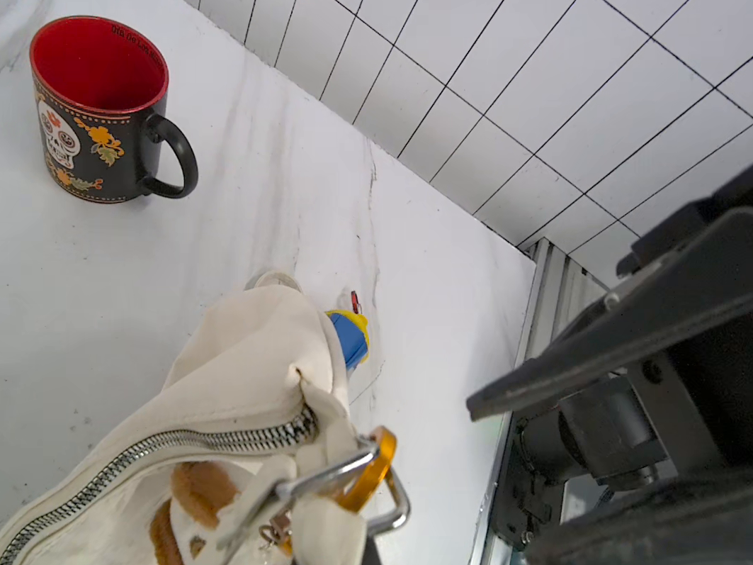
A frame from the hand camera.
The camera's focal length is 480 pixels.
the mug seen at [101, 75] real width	10.2cm
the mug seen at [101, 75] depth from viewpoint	42.1cm
